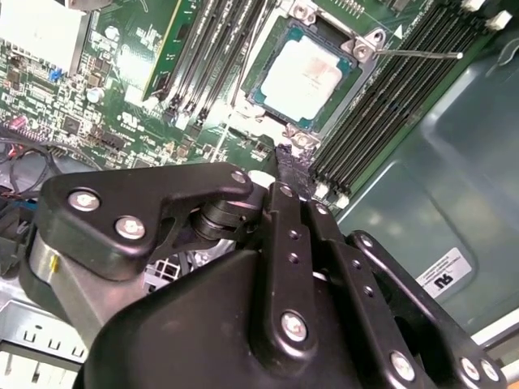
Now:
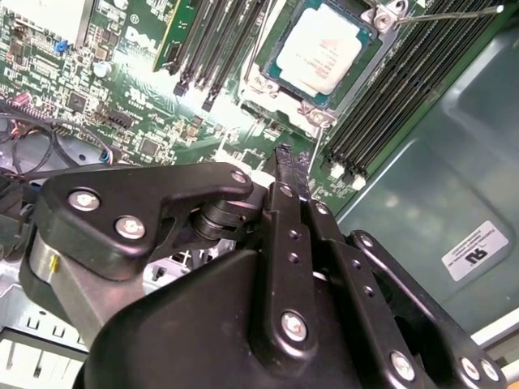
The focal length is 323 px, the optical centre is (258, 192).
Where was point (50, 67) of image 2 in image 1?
[46, 93]
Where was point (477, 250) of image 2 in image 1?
[444, 276]
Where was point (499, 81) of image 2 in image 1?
[472, 110]
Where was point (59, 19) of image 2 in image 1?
[54, 49]
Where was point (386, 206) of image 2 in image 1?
[369, 223]
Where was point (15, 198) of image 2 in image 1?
[13, 219]
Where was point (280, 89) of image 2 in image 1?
[265, 114]
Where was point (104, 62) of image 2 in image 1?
[97, 88]
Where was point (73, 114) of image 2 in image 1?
[68, 136]
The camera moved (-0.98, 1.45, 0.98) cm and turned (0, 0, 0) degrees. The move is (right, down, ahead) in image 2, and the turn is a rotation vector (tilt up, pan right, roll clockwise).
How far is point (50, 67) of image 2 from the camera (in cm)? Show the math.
In image 1: (46, 93)
Lens distortion: small
Corrected for the turn = (46, 93) rotated by (0, 0, 0) degrees = (46, 93)
Parallax in y = 93 − 67 = 26 px
Pixels from centre = 93 − 192 = -99 px
Depth = (focal length × move down − pixels from centre × move ahead) / parallax = (323 × 1.45 − (-99) × 0.98) / 26 = (468.35 − (-97.02)) / 26 = 565.37 / 26 = 21.7 cm
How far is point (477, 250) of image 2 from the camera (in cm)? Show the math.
In image 1: (444, 276)
Lens distortion: small
Corrected for the turn = (444, 276) rotated by (0, 0, 0) degrees = (444, 276)
Parallax in x = 444 − 477 = -33 px
Pixels from centre = 444 − 258 = 186 px
Depth = (focal length × move right − pixels from centre × move ahead) / parallax = (323 × (-0.98) − 186 × 0.98) / (-33) = (-316.54 − 182.28) / (-33) = -498.82 / (-33) = 15.1 cm
